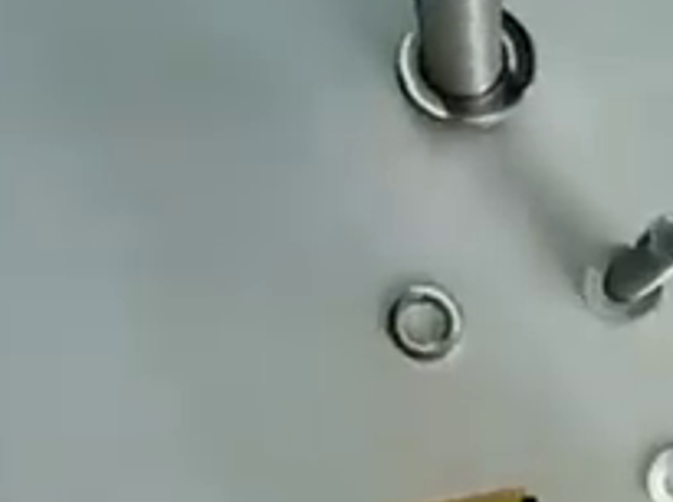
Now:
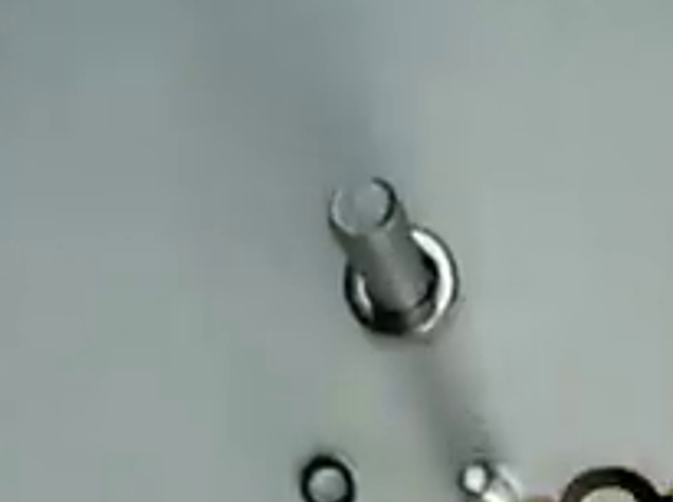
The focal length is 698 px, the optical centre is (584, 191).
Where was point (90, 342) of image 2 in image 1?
[87, 241]
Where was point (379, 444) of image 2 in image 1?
[473, 262]
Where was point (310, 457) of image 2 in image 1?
[391, 295]
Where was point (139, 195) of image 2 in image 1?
[111, 53]
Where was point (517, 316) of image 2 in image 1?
[593, 88]
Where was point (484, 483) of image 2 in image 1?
[605, 283]
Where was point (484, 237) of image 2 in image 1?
[536, 10]
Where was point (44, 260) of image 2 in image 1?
[10, 164]
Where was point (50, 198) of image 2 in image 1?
[3, 92]
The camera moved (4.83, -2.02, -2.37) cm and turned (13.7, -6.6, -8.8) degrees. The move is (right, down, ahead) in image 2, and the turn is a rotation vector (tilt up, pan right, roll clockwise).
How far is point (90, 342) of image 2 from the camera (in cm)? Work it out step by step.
In image 1: (87, 241)
Lens distortion: too large to triangulate
Depth ≈ 20.0 cm
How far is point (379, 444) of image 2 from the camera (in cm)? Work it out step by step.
In image 1: (473, 262)
Lens distortion: too large to triangulate
Depth ≈ 19.7 cm
